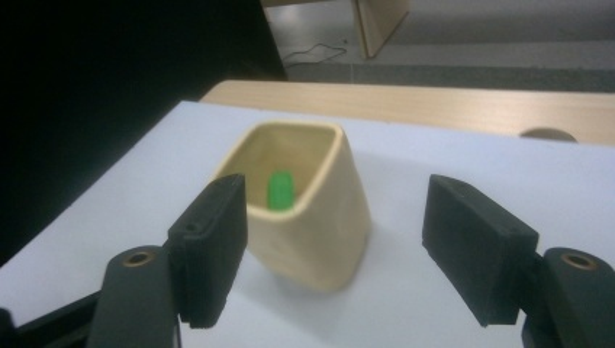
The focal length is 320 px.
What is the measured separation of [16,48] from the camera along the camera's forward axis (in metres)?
0.749

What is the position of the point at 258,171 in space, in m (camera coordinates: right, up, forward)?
(-0.038, 0.002, 0.253)

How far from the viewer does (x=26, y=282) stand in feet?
1.234

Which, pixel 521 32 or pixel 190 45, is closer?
pixel 190 45

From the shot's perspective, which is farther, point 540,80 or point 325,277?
point 540,80

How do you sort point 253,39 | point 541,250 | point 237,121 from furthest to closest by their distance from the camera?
point 253,39, point 237,121, point 541,250

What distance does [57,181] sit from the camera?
2.784 ft

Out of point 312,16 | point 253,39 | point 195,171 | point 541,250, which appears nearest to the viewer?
point 541,250

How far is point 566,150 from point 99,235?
1.681ft

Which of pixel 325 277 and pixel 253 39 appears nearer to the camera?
pixel 325 277

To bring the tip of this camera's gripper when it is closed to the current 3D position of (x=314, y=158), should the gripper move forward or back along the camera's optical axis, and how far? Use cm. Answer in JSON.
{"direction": "forward", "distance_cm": 13.9}

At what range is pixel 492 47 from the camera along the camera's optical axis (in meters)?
1.531

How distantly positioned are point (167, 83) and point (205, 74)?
0.163 m

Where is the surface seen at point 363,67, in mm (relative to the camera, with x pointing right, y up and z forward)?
(310, 588, 1738)

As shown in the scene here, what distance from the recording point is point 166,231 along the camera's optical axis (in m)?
0.361

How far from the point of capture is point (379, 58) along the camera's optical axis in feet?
5.750

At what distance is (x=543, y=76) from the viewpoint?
4.278ft

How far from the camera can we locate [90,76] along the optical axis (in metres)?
0.873

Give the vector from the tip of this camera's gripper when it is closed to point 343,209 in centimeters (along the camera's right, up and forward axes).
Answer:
(1.5, -1.7, 9.9)

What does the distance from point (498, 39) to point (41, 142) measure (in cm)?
189.9

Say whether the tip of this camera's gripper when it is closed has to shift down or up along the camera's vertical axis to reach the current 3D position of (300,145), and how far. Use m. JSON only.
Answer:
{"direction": "up", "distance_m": 0.028}

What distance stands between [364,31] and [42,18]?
4.405 feet

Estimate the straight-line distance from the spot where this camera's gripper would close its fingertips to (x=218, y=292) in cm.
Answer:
5.3

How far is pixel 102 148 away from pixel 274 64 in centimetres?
78.1

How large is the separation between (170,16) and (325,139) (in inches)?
41.52

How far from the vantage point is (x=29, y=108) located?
782 millimetres

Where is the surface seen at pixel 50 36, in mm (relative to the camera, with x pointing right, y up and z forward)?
(-651, 347, 793)
